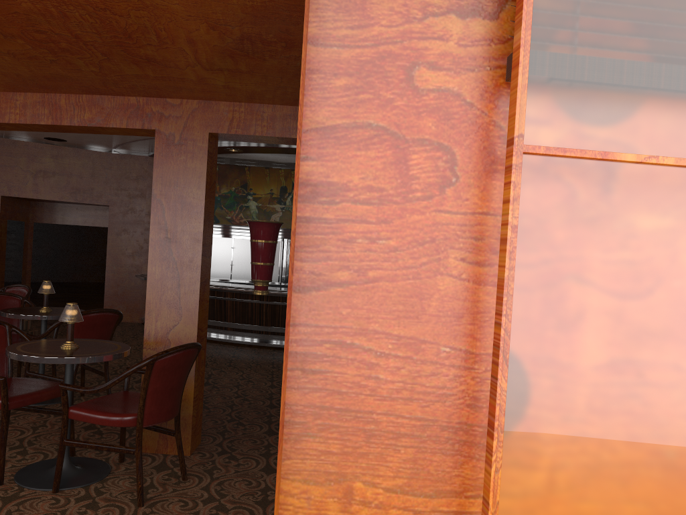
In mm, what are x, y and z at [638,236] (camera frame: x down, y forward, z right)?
(-62, 1249, 622)

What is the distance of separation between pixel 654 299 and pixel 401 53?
76 cm

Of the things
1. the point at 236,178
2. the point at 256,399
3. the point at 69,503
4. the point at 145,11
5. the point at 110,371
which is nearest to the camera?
the point at 145,11

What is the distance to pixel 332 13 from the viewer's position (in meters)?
1.29

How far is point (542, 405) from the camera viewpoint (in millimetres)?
1238

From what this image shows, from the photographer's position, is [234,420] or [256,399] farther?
[256,399]

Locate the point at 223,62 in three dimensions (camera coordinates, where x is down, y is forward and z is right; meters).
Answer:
(-1.00, 2.93, -0.59)

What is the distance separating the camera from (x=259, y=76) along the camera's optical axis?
313 cm

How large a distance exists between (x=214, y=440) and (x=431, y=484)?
10.1ft

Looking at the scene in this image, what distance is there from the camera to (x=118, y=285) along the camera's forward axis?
1263 cm

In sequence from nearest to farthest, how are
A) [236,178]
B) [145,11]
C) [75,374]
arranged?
[145,11]
[75,374]
[236,178]

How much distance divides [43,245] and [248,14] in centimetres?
2319

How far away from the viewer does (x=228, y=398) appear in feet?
17.3

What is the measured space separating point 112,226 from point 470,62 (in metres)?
12.4

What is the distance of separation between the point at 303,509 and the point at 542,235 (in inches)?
30.9

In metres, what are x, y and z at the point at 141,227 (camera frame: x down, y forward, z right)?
(-0.81, 12.64, -4.30)

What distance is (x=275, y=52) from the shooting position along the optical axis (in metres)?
2.74

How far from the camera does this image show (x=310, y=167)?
1.29 m

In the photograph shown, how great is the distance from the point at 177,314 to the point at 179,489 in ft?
3.47

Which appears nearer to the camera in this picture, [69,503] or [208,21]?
[208,21]

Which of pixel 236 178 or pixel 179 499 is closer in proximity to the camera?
pixel 179 499

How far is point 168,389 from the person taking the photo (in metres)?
3.14

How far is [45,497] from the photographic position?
3.05m
